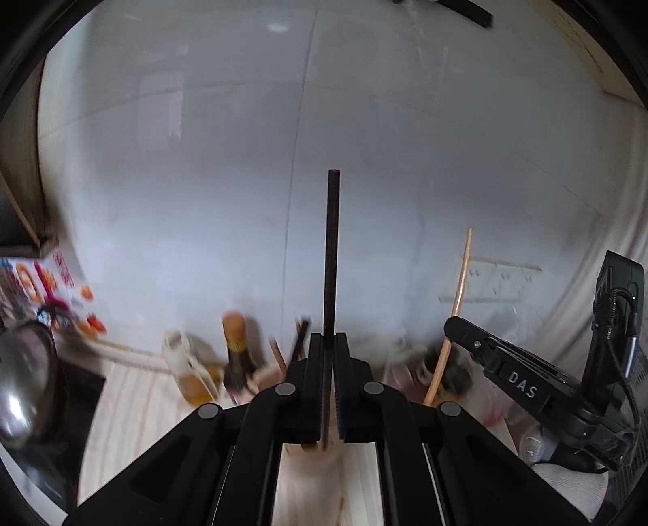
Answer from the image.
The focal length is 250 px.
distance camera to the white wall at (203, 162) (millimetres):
232
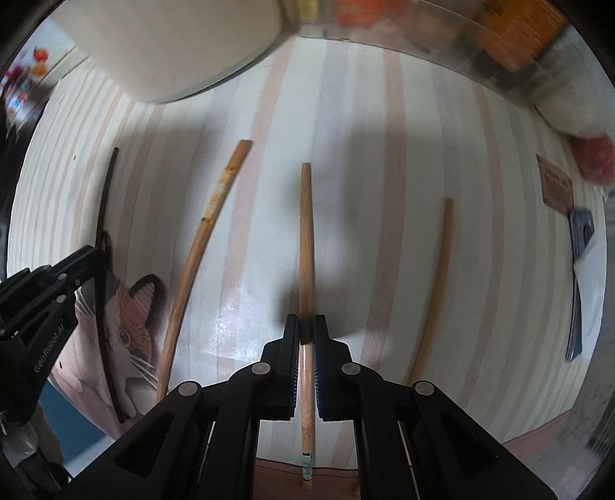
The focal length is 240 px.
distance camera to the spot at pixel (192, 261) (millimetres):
108
